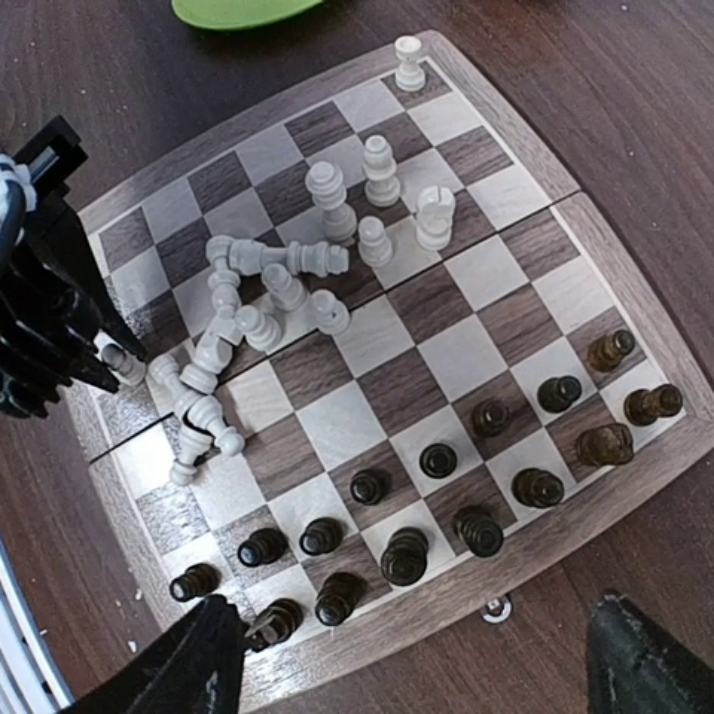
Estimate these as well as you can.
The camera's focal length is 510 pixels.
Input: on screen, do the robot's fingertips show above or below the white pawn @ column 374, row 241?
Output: The robot's fingertips appear below the white pawn @ column 374, row 241 in the image.
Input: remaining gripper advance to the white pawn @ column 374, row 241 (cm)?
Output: That'd be 15.1cm.
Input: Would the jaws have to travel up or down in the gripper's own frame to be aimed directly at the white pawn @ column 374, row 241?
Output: The gripper should go up.
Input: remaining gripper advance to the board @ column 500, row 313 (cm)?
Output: That'd be 15.1cm.
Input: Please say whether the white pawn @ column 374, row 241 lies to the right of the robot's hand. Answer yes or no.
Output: no
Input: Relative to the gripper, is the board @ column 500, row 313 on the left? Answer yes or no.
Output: no
